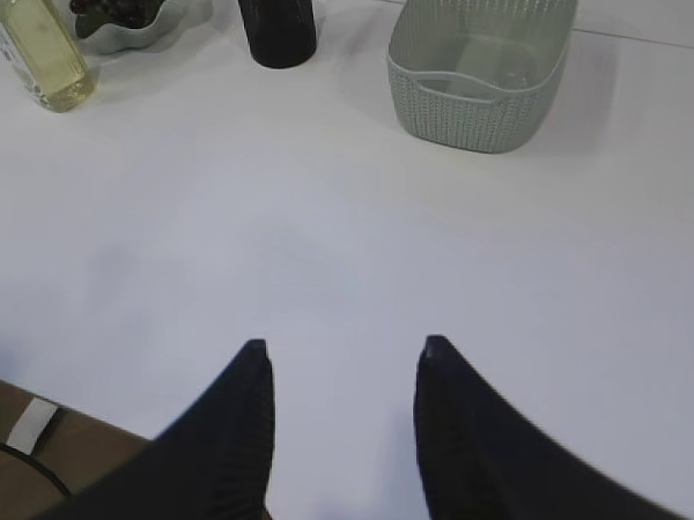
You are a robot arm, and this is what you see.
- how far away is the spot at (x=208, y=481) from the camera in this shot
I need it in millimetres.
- about 71 millimetres
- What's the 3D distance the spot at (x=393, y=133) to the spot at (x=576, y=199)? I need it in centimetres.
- about 18.7 centimetres
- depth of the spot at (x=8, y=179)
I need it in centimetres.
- about 57.9 centimetres
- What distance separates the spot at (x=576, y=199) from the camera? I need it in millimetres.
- about 514 millimetres
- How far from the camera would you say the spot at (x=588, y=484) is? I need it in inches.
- about 2.8 inches
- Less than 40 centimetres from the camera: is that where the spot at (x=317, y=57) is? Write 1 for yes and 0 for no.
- 0
